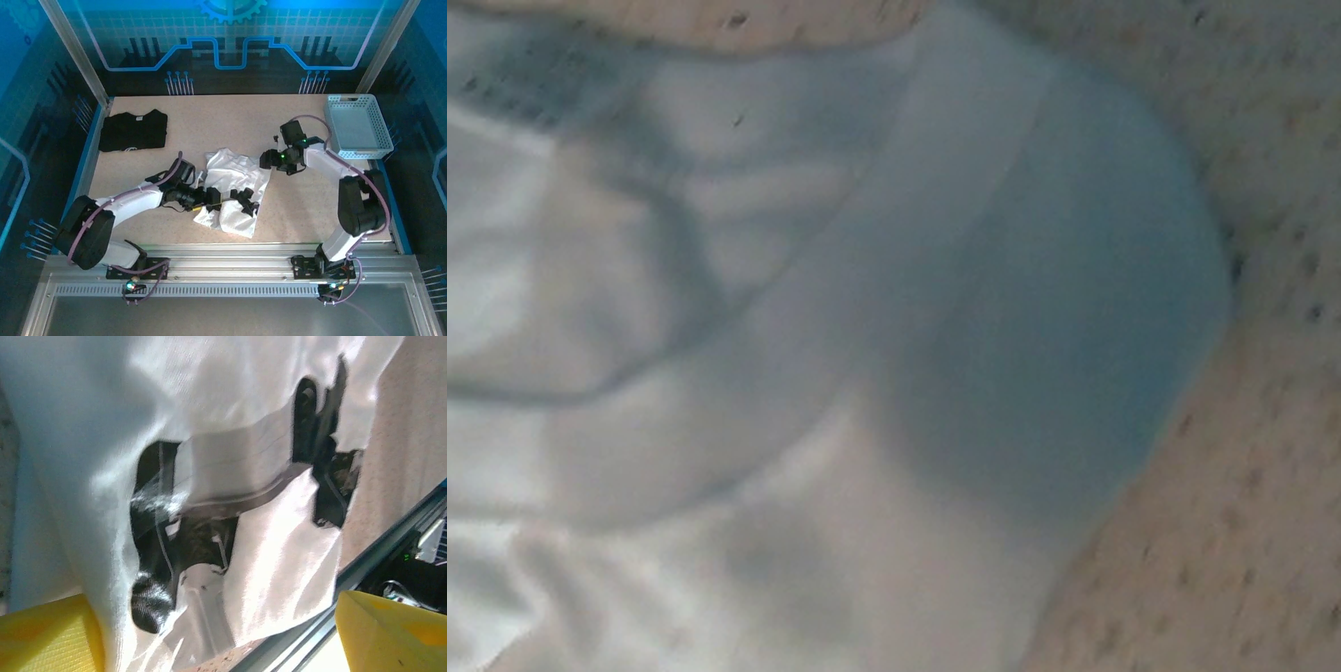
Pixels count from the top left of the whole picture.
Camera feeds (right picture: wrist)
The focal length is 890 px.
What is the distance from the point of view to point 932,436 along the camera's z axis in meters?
0.148

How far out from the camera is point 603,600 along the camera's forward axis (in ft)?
0.502

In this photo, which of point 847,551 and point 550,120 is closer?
point 847,551

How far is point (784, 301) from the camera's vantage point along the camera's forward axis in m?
0.160

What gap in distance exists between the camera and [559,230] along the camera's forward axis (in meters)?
0.162

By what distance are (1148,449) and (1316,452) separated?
2.5 centimetres

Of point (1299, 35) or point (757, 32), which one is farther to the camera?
point (757, 32)

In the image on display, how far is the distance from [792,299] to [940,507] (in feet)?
0.148

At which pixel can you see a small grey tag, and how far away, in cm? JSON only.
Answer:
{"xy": [534, 80], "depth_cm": 17.6}

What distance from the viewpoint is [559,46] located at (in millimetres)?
177

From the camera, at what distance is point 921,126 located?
15.5 cm

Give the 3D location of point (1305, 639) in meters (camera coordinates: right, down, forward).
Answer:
(0.065, 0.048, 0.139)

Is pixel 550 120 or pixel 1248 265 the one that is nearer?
pixel 1248 265

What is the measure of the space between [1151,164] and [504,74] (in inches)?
4.92

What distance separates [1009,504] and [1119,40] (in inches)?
2.96

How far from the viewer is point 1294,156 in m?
0.138

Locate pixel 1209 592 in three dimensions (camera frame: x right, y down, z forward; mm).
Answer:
(51, 42, 144)

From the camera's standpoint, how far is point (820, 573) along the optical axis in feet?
0.481
